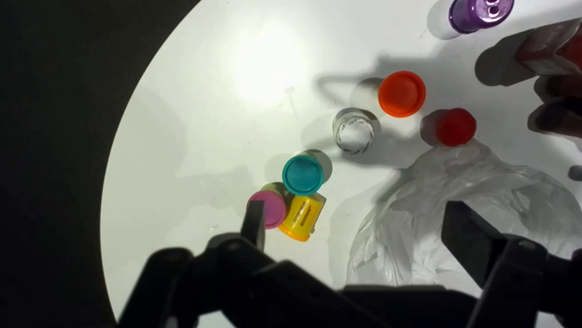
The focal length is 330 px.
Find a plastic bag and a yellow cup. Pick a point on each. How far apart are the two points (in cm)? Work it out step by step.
Plastic bag: pixel (518, 197), depth ≈ 43.4 cm
Yellow cup: pixel (306, 206), depth ≈ 43.4 cm
Gap across the image ≈ 27.6 cm
Depth gap = 43.4 − 43.4 = 0.0 cm
Distance = √(gap across the image² + depth gap²) = √(27.6² + 0.0²) = 27.6 cm
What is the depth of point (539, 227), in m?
0.434
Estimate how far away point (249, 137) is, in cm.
46.1
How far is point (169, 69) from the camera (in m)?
0.449
